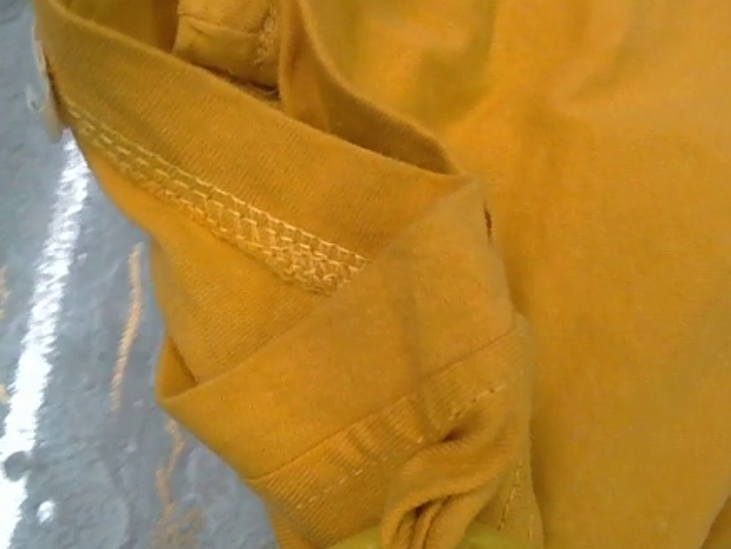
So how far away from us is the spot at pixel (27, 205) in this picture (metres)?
That's 0.169 meters.

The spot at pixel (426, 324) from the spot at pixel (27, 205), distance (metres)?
Somewhere around 0.125 meters.

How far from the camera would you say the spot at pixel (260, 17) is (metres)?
Approximately 0.136 meters.

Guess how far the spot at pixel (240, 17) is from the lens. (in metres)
It's roughly 0.136 meters from the lens.

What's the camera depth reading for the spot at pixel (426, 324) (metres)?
Depth: 0.087 meters.

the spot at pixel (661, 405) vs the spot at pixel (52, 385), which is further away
The spot at pixel (52, 385) is farther.

